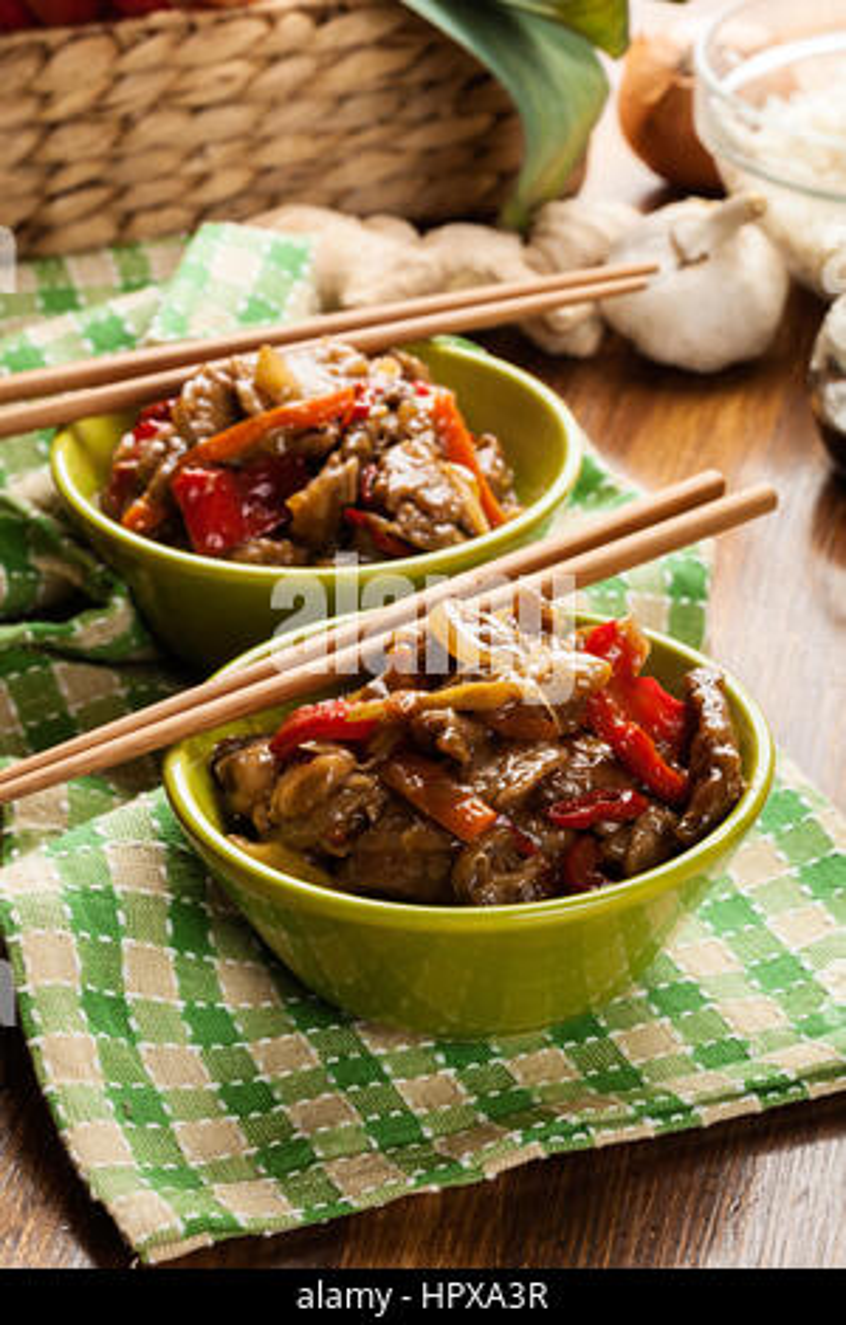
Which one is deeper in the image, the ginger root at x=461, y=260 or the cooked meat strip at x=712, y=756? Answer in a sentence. In terms of distance to the camera, between the cooked meat strip at x=712, y=756 and the ginger root at x=461, y=260 the larger belongs to the ginger root.
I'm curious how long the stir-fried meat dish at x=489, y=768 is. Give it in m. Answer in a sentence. Lengthwise, the stir-fried meat dish at x=489, y=768 comes in at around 0.117 m.
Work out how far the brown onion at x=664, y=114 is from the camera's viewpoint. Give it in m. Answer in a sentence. The z-distance from the camera to the brown onion at x=664, y=114 is 1.030 m.
